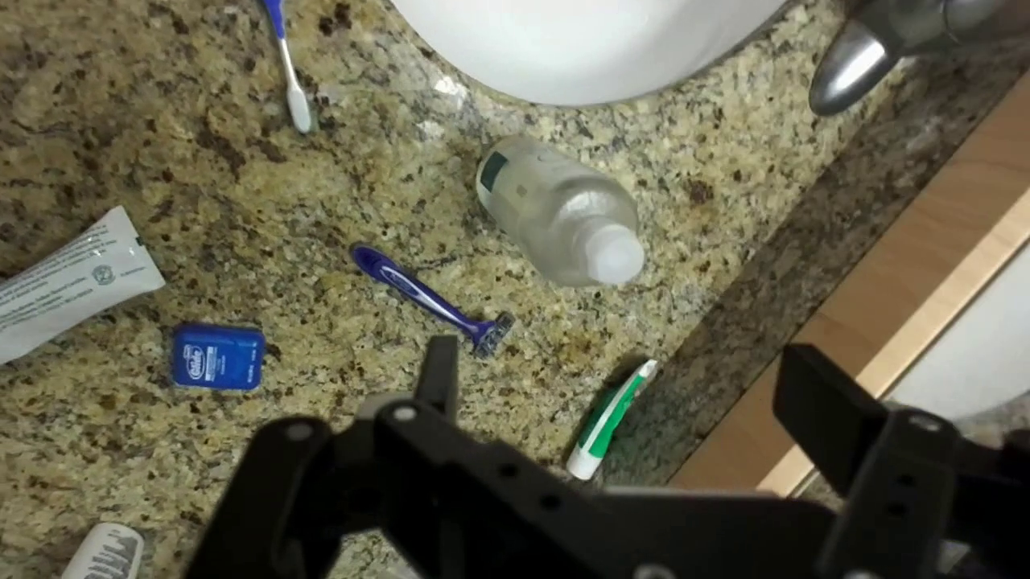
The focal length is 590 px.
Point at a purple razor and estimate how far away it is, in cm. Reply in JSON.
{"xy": [418, 290], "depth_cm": 39.1}
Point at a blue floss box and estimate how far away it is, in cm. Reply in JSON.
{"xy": [218, 356], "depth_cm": 37.1}
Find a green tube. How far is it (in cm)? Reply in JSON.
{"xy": [607, 422], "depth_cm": 46.9}
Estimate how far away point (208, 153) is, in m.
0.339
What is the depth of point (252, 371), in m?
0.381
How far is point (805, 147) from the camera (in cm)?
44.0
